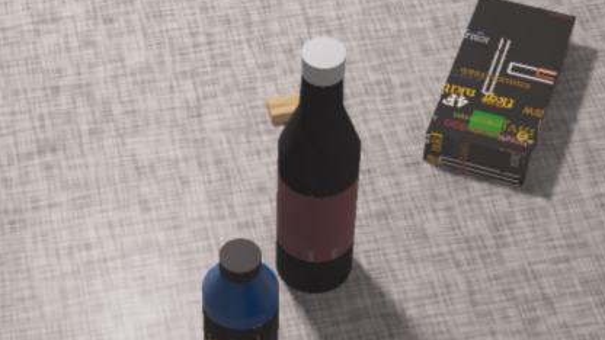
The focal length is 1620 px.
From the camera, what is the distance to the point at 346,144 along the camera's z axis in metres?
1.144

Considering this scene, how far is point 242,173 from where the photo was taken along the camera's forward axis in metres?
1.330

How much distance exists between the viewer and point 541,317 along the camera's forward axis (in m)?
1.241

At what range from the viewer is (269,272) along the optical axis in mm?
1144

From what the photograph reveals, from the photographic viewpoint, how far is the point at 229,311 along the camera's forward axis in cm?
112.8

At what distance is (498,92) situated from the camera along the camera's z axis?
134.8 cm
